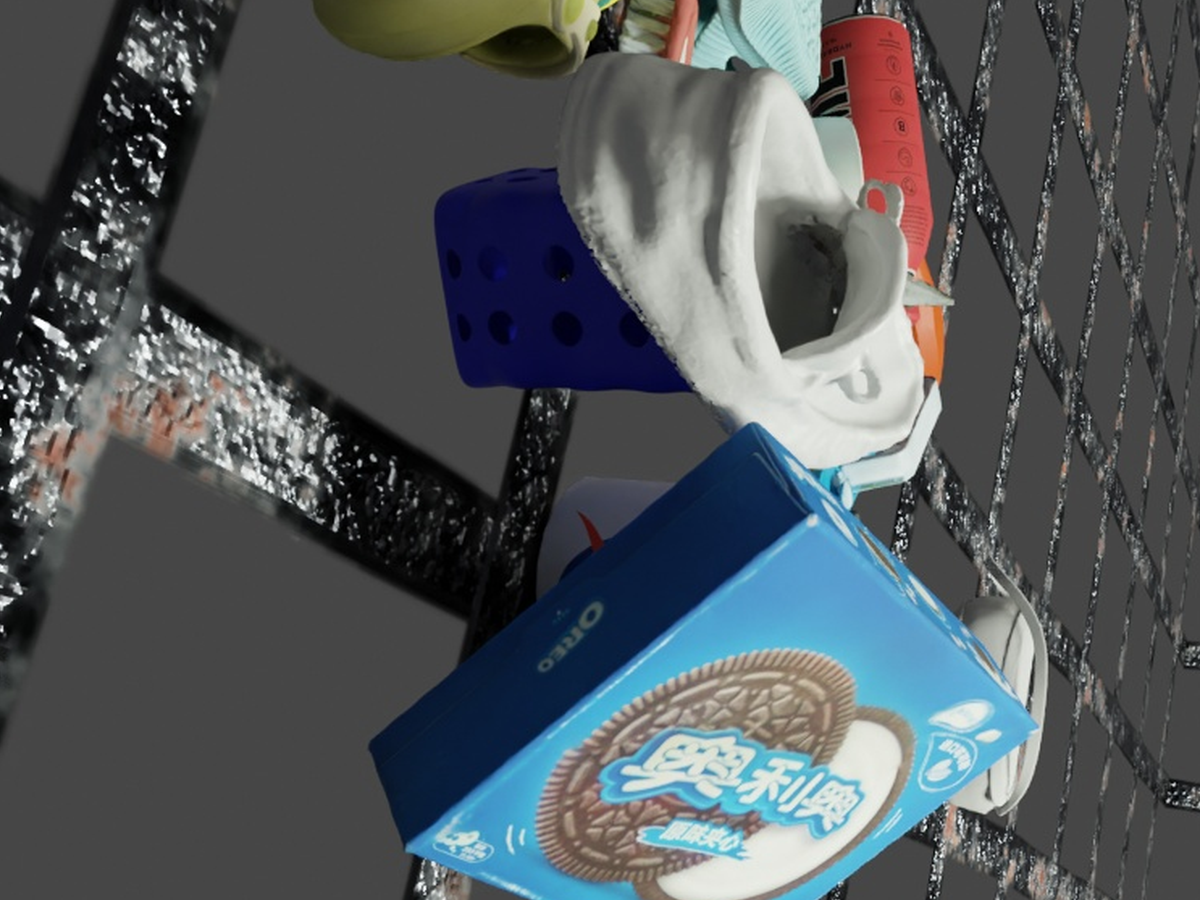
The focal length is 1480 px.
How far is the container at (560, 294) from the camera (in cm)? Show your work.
Edge pixels: (460, 378), (683, 378)
Real span: about 8.8 cm
Span in pixels = 683 - 460 = 223 px
Distance = focal length * real span / span in pixels = 1480 * 8.8 / 223 = 58.4 cm
